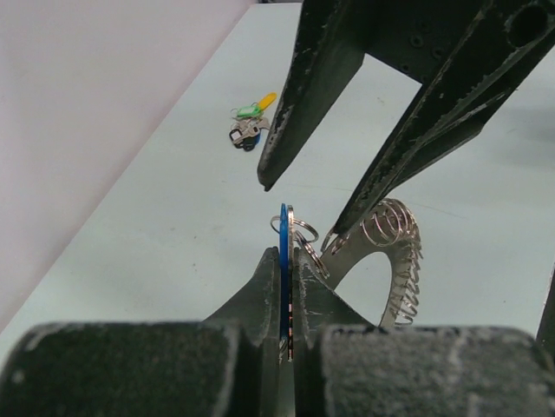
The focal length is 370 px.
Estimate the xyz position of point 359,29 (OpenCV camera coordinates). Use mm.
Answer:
(30, -65, 134)

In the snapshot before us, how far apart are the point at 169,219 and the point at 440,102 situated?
22.40 inches

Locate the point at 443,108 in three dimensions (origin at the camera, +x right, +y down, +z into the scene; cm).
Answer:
(4.9, -2.9, 10.7)

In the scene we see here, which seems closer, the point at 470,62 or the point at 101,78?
the point at 470,62

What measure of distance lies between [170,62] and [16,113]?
0.302 m

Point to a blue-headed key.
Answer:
[281,240]

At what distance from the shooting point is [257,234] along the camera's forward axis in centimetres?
54.7

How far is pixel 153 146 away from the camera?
0.746m

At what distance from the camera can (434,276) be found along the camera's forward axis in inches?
16.85

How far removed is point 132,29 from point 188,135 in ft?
0.695

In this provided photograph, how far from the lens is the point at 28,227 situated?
24.78 inches

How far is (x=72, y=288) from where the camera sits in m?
0.623

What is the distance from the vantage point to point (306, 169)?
0.579 m

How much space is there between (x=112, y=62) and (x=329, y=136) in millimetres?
411

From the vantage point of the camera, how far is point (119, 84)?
0.693 metres

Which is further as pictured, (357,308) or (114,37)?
(114,37)

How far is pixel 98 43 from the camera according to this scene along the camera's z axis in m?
0.646

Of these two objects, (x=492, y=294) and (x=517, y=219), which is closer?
(x=492, y=294)
